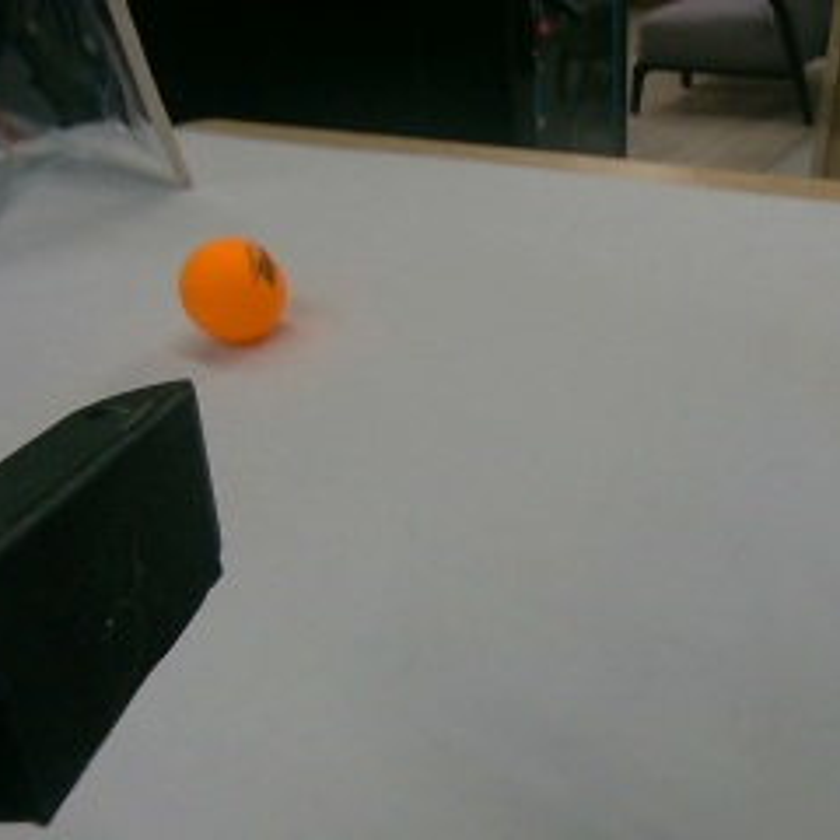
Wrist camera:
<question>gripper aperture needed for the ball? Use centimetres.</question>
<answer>The ball is roughly 3.8 cm across.</answer>
